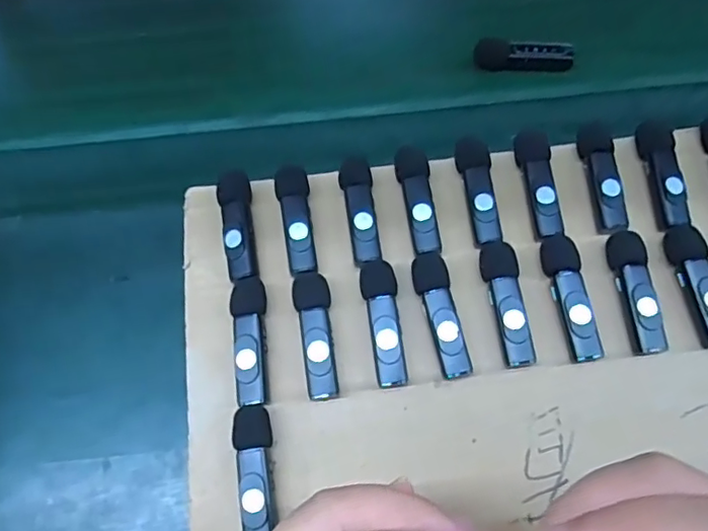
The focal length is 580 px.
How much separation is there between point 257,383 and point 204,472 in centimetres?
5.0

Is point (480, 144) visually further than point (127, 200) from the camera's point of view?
No

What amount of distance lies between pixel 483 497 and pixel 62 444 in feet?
0.731

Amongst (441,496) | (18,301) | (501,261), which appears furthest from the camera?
(18,301)

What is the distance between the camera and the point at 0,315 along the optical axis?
1.110 feet

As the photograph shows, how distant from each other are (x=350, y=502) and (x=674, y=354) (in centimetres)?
21.0

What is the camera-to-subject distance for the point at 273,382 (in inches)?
11.79

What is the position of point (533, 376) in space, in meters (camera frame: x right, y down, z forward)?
(0.091, 0.057, 0.296)

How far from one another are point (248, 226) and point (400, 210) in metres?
0.083

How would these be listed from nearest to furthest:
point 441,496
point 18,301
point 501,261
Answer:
point 441,496 < point 501,261 < point 18,301

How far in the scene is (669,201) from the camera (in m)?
0.317

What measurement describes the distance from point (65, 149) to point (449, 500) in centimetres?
31.9

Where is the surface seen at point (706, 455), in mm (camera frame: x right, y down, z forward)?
(169, 91, 278)

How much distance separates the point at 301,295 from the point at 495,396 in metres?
0.112

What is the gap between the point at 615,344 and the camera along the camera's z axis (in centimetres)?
30.1

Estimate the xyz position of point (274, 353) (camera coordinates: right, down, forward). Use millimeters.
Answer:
(-41, 46, 304)

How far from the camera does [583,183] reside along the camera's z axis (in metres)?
0.331

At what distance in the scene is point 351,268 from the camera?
0.314 m

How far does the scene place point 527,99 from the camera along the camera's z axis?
402 mm

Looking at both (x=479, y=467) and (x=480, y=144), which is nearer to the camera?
(x=479, y=467)

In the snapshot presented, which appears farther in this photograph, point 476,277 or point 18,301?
point 18,301

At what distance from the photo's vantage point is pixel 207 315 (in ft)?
1.029

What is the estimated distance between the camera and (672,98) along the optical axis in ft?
1.252
